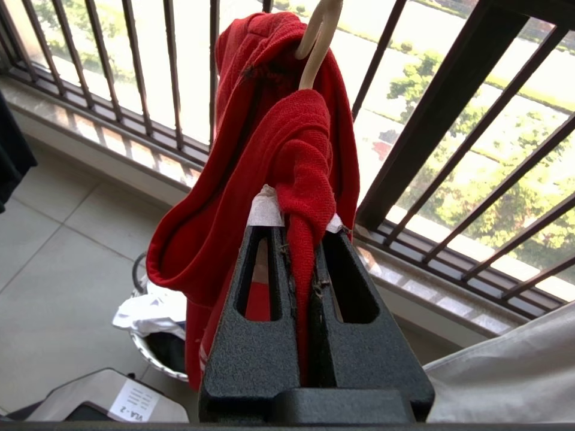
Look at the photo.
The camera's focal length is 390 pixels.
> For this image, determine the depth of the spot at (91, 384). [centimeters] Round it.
About 102 cm.
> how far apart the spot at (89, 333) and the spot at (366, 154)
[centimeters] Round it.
About 111 cm.
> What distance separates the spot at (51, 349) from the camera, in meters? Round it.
About 1.27 m.
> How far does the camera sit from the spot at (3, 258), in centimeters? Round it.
About 140 cm.
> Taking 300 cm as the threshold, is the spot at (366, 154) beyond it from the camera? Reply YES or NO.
NO.
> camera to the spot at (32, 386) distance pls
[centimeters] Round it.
About 121 cm.
